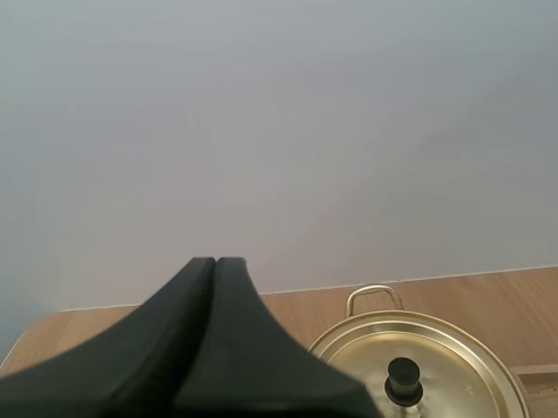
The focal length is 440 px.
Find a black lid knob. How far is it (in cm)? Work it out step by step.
Position in the image: (404, 387)
Opposite edges: (403, 358), (403, 406)
Span in the image = 406 − 358 = 48 px
Physical span ≈ 3.4 cm
Distance = focal length × physical span / span in the image = 440 × 3.4 / 48 = 31.2 cm
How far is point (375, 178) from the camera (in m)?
0.478
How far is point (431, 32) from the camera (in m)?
0.403
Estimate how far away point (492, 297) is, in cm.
50.2
